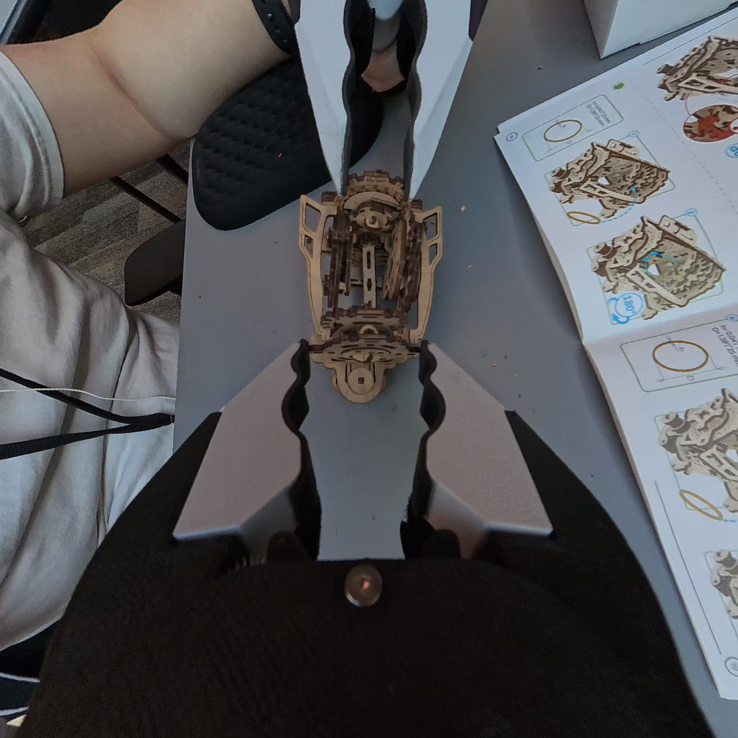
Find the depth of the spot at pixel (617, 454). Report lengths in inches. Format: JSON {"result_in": 5.9}
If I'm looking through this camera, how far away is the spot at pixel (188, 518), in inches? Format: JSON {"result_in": 2.5}
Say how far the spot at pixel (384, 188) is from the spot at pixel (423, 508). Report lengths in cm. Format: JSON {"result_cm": 14.5}
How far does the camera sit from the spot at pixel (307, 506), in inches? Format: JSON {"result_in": 3.0}
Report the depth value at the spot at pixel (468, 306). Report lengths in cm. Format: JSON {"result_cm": 19.0}
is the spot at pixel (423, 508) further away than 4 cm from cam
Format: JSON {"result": true}
